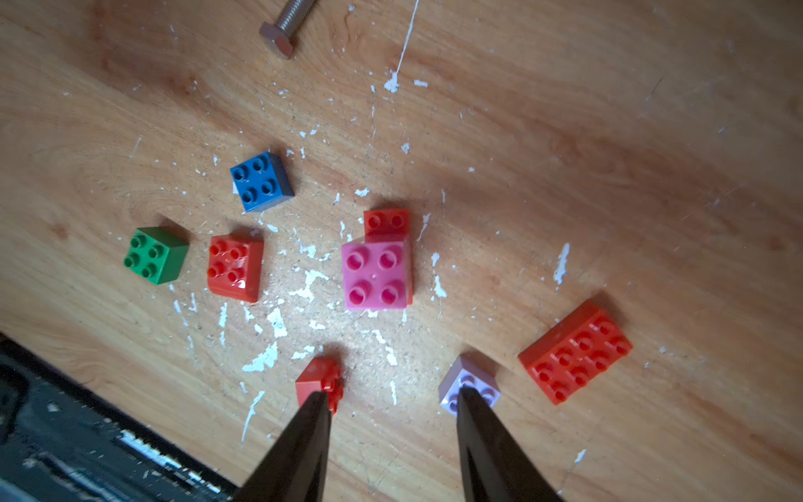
Would a line sliding down from the top of the photo reach the blue brick near x=260, y=176 before the green brick near x=157, y=252?

Yes.

With columns numbered from the left edge, is the column shift that would bring the green brick near x=157, y=252 to the centre negative or positive?

Positive.

If a scanner swept across the photo starting from its left edge, which would it reach first, the small pink brick near x=377, y=267 or the green brick near x=157, y=252?

The green brick.

